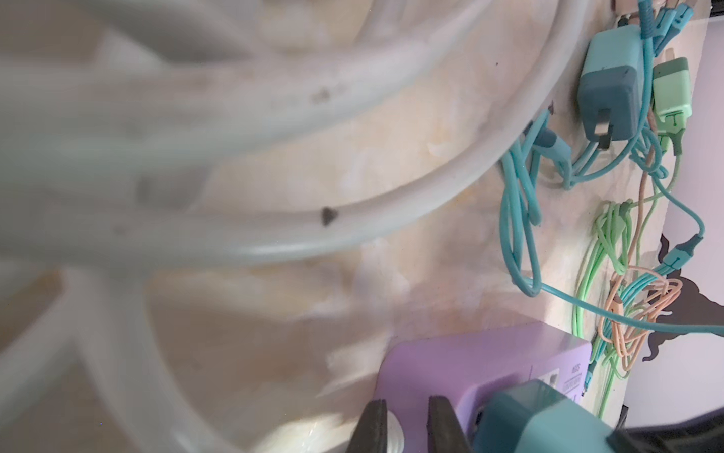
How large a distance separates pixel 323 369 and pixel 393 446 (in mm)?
31

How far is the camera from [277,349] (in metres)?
0.089

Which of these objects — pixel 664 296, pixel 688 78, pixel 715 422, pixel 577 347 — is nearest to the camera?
pixel 715 422

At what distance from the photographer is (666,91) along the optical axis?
28.5cm

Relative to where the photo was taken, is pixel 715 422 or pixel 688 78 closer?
pixel 715 422

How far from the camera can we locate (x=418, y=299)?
12.2cm

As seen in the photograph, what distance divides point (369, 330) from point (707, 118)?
2.593 ft

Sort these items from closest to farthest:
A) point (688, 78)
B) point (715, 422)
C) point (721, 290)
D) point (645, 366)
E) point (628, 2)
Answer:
1. point (715, 422)
2. point (628, 2)
3. point (688, 78)
4. point (721, 290)
5. point (645, 366)

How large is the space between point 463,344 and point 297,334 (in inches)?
2.83

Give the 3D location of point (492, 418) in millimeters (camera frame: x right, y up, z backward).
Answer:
(39, -54, -96)

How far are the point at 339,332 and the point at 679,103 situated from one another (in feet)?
1.235

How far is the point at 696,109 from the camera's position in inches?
21.62

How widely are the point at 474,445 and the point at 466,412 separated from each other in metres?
0.010

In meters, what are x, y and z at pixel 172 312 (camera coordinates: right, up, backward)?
(-0.037, -0.016, -0.072)

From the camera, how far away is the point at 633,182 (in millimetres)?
320

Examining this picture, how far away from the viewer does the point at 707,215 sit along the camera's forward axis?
537mm

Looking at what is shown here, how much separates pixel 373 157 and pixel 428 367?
0.210ft

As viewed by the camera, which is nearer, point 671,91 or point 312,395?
point 312,395

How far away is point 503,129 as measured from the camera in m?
0.071

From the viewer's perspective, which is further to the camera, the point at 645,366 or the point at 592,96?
the point at 645,366

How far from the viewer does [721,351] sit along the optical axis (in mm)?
521

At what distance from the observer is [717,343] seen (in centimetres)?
52.5

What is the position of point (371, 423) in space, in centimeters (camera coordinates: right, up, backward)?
(0.3, -4.4, -8.1)
